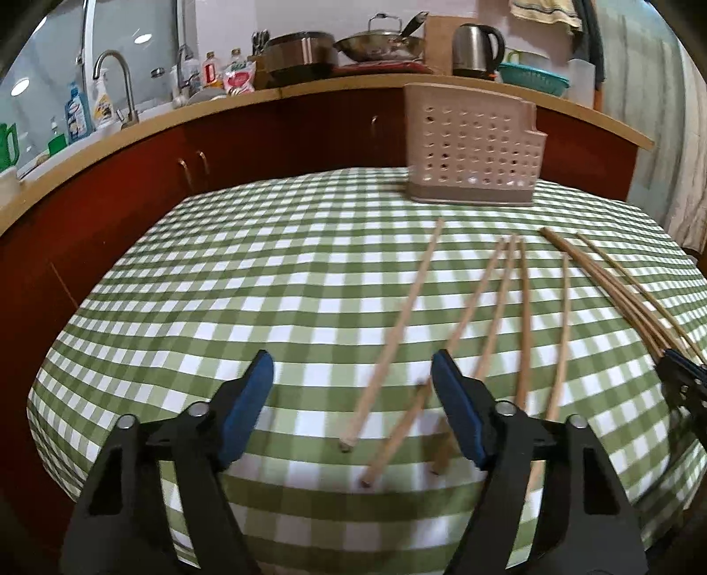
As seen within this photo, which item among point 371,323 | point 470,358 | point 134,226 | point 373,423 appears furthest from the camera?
point 134,226

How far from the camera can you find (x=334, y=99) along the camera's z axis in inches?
26.06

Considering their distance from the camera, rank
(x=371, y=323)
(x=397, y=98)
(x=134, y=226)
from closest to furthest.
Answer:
(x=371, y=323)
(x=134, y=226)
(x=397, y=98)

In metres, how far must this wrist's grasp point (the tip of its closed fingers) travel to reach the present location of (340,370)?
0.02

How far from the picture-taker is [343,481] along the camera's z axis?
0.330ft

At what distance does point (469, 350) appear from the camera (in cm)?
15.1

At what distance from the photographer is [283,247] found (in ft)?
0.84

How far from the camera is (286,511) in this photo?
0.288 feet

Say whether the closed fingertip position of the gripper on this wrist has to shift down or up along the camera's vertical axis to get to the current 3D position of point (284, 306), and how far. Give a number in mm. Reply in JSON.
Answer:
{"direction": "up", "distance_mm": 20}

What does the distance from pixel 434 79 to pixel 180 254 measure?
0.67m

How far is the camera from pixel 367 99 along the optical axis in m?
0.63

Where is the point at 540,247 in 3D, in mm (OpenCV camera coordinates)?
(192, -39, 233)

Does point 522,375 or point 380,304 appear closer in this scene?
point 522,375

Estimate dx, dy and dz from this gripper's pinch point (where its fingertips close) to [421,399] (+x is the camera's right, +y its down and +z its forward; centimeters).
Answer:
(3.6, 2.4, 0.1)

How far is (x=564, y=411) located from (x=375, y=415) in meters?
0.11

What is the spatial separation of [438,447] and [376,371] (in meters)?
0.06

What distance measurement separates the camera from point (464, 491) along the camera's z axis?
9.0 centimetres

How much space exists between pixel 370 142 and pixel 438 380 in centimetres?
76.1

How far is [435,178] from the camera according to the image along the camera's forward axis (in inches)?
11.62

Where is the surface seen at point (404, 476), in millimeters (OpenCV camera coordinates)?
(23, 86, 101)

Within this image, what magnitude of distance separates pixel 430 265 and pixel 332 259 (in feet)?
0.27

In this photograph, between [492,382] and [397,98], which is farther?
[397,98]

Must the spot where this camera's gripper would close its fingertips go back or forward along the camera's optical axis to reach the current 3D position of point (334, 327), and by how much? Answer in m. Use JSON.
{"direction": "forward", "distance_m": 0.044}

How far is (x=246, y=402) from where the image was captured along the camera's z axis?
0.270ft

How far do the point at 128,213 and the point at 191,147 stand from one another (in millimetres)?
222

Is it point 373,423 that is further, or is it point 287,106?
point 287,106

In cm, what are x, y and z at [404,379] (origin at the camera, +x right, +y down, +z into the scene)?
(2.7, 5.1, 14.1)
